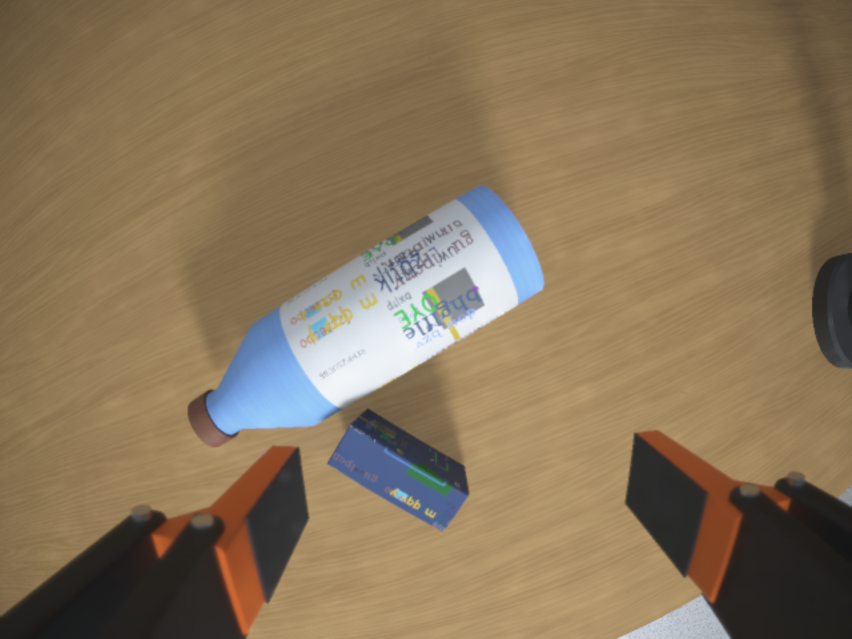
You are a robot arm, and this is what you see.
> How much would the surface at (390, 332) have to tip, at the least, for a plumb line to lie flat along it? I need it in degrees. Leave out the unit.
67
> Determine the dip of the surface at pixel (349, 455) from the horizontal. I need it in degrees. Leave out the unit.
0
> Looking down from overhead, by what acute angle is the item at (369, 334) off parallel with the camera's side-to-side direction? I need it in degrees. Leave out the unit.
31
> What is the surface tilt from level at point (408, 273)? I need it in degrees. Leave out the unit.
11
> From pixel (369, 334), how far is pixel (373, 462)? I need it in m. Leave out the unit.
0.06
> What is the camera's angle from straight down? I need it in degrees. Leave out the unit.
3
